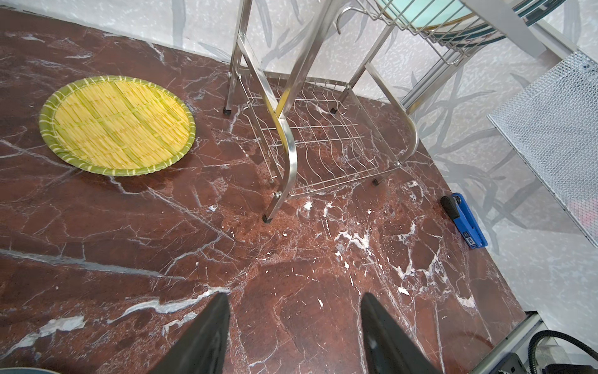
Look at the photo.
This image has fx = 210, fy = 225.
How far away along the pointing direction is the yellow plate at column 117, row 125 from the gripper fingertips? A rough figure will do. Approx. 11 in.
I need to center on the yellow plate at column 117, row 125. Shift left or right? It's left for the yellow plate at column 117, row 125.
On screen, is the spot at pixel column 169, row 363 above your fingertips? No.
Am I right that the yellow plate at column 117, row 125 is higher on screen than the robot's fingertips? Yes.
